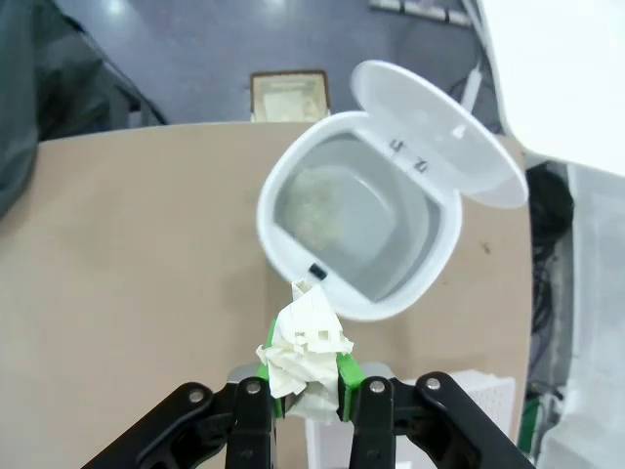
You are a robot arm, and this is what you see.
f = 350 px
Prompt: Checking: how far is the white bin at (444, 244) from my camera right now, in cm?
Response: 24.1 centimetres

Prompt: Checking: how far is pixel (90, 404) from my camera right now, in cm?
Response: 32.7 centimetres

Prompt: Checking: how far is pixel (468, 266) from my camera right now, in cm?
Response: 37.9 centimetres

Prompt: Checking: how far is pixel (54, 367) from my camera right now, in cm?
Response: 32.5 centimetres

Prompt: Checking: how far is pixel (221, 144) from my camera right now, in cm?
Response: 36.0 centimetres

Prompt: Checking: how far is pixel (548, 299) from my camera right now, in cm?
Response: 131.7 centimetres

